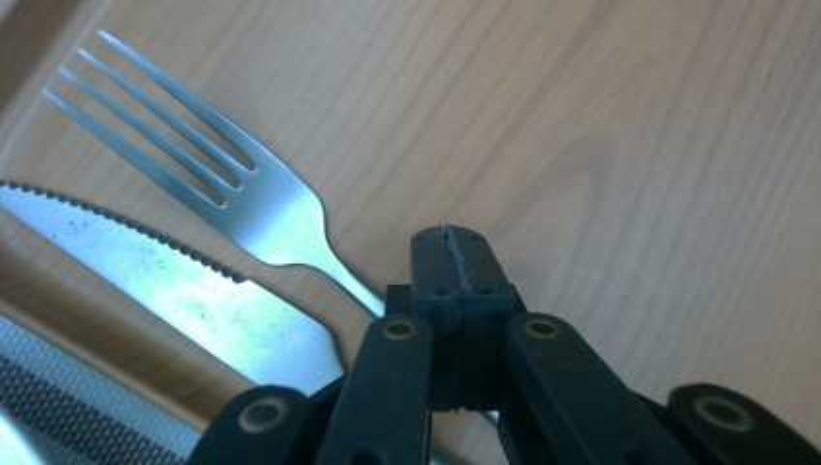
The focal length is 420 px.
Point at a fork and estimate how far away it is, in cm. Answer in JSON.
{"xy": [266, 212], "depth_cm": 11.0}
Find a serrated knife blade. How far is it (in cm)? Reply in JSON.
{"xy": [231, 316], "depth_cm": 10.7}
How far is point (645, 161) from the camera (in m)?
0.118
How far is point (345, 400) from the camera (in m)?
0.054
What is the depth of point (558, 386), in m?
0.057
